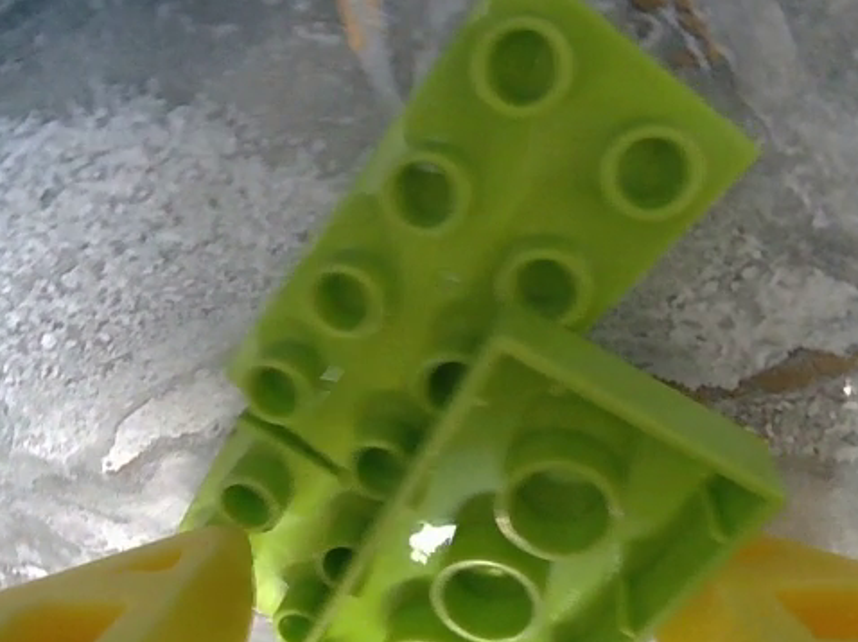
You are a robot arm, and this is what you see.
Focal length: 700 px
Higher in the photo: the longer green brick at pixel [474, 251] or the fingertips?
the longer green brick at pixel [474, 251]
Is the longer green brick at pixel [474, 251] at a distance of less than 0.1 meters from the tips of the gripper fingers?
yes
